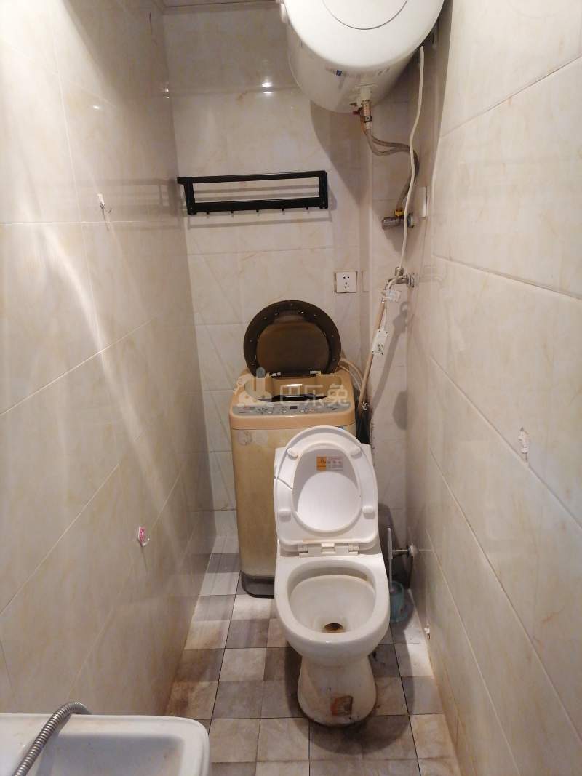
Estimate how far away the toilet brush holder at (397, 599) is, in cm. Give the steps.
Endpoints: (394, 580), (395, 623)
Actual size ≈ 16.2 cm
Size in the image = √((395 − 394)² + (623 − 580)²) = 43 px
Focal length ≈ 580 px
Depth = focal length × actual size / size in the image = 580 × 16.2 / 43 = 218.5 cm
